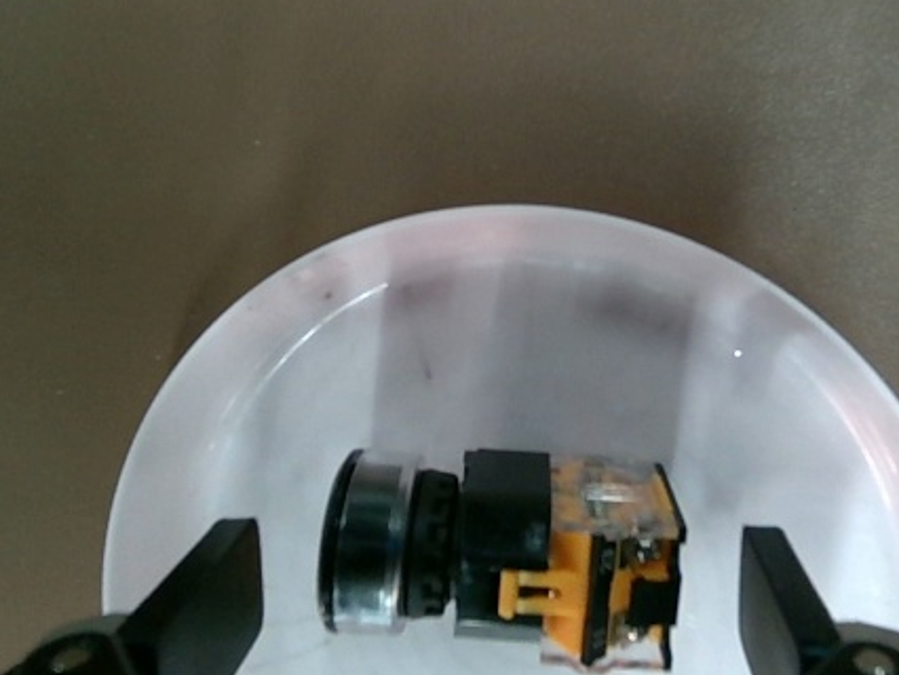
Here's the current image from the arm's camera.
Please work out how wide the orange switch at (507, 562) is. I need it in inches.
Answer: 1.4in
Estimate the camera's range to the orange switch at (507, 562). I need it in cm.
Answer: 14.7cm
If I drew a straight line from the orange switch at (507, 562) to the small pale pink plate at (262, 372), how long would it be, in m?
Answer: 0.072m
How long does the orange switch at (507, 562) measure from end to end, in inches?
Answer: 2.6in
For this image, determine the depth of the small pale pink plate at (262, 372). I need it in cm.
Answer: 18.1cm
